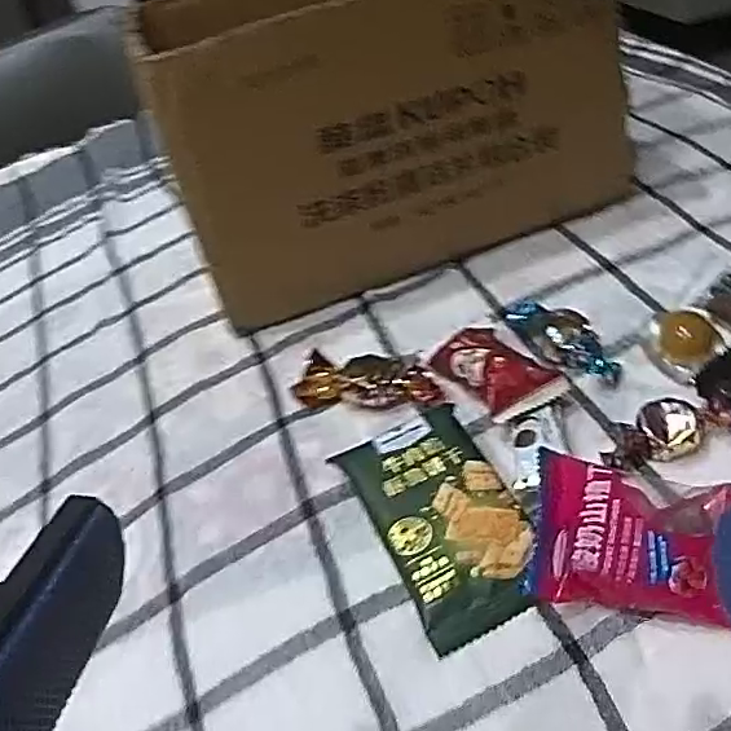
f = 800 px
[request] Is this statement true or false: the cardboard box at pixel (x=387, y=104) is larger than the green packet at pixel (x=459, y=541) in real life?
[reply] True
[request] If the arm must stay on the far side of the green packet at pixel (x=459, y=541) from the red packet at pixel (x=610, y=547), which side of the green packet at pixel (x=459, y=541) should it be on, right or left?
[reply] Left
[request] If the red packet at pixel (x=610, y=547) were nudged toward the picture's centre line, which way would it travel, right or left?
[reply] Left
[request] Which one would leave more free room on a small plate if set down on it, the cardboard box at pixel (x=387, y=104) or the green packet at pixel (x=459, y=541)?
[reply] The green packet
